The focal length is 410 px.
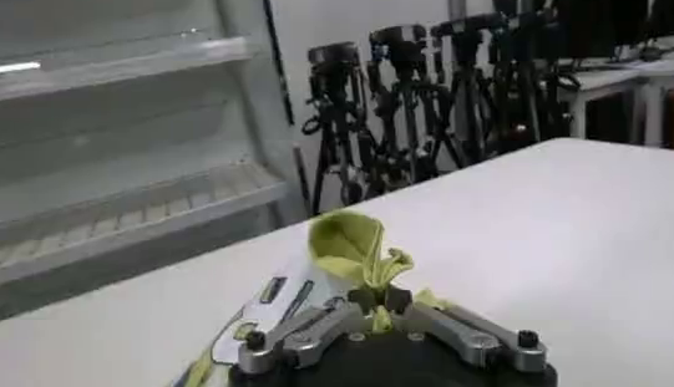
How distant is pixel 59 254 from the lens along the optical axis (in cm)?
92.6

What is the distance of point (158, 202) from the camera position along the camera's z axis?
114.4cm

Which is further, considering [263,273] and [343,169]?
[343,169]

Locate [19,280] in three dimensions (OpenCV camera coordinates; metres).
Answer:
(-0.925, 0.255, 1.227)

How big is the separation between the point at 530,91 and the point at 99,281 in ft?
5.25

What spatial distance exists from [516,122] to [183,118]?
3.627 ft

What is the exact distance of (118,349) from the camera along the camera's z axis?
1.378 feet

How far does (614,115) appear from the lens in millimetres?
2000

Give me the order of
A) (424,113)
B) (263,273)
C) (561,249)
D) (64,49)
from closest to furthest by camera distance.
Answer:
1. (561,249)
2. (263,273)
3. (64,49)
4. (424,113)

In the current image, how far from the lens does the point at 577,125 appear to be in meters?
1.56

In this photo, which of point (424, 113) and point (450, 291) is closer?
point (450, 291)

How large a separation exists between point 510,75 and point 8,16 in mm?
1572

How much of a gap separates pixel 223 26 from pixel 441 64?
0.81 metres

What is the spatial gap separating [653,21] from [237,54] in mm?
1806

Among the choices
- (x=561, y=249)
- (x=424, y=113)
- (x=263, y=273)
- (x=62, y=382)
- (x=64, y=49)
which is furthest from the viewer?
(x=424, y=113)

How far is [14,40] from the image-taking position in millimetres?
1134

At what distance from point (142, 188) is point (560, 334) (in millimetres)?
1248

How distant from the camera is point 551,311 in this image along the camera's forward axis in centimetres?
35.0

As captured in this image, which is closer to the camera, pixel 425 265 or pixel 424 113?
pixel 425 265

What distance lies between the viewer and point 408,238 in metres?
0.54

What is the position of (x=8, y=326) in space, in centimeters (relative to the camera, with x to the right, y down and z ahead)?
(-39.6, 16.1, 50.9)

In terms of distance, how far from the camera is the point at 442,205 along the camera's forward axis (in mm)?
612

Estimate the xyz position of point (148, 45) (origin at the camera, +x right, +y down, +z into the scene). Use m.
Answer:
(-0.565, -0.447, 1.259)
